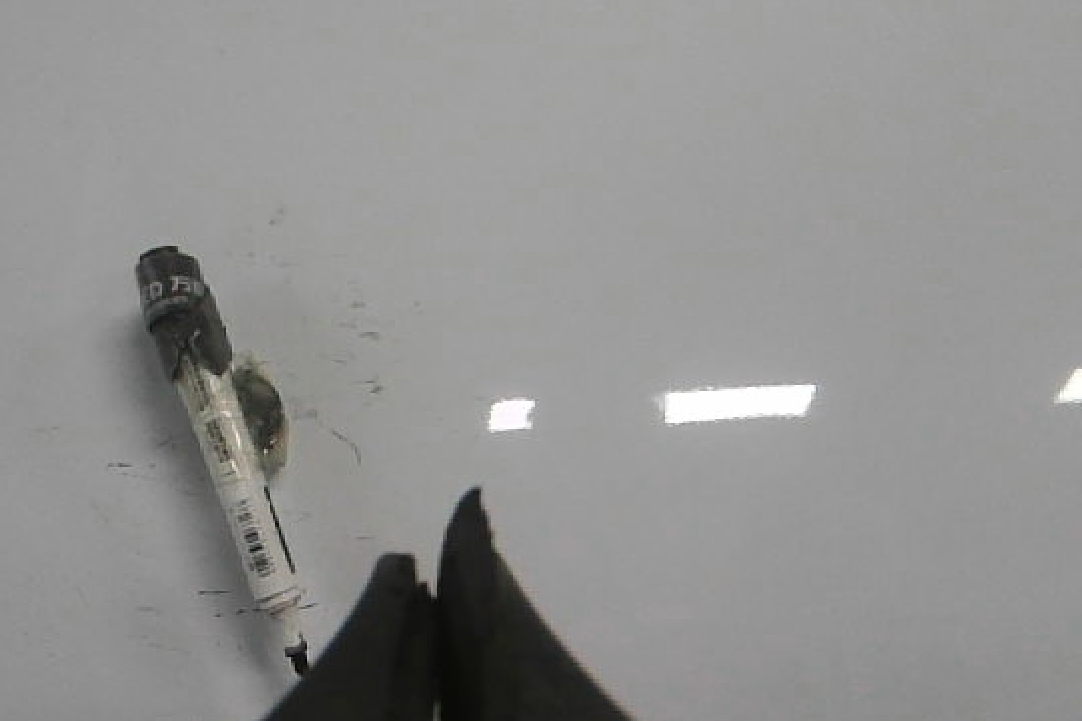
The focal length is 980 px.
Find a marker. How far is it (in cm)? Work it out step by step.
Pixel: (178, 308)
Endpoints: (155, 247), (307, 651)
Apparent size = sqrt((307 - 155)^2 + (651 - 247)^2) = 432 px
Physical size ≈ 13.1 cm
Depth = focal length * physical size / apparent size = 980 * 13.1 / 432 = 29.7 cm
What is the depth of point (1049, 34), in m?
0.342
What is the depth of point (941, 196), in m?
0.335
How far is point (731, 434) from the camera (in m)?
0.323
